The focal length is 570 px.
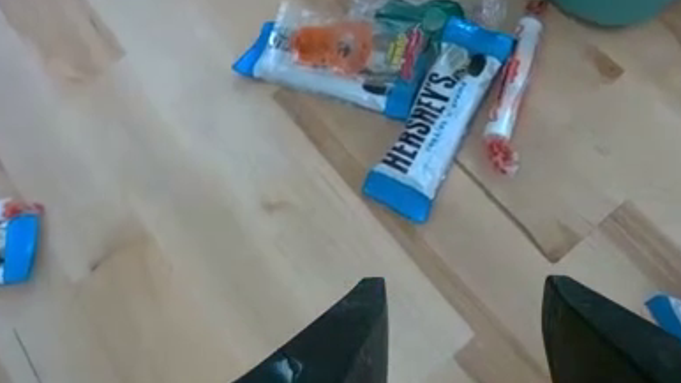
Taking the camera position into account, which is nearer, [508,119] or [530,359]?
[530,359]

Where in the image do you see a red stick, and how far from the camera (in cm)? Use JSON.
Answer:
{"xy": [508, 87], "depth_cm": 25.0}

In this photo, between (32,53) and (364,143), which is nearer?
(364,143)

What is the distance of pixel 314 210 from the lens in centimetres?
27.0

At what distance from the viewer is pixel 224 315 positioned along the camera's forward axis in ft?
0.875

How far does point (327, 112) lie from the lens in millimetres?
286

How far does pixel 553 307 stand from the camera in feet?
0.317

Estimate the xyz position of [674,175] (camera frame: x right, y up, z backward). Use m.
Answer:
(0.142, 0.007, -0.227)

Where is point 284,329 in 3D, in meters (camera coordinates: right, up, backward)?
(-0.023, -0.060, -0.256)

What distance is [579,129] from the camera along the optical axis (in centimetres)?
24.6

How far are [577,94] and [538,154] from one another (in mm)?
34

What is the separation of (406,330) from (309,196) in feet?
0.254

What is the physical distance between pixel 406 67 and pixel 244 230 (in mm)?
106

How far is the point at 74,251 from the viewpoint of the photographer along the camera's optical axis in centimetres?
30.0

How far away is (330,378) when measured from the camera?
0.067 m

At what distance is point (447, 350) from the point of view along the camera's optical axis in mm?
233

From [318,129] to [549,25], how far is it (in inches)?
4.79

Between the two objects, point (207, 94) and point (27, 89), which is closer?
point (207, 94)
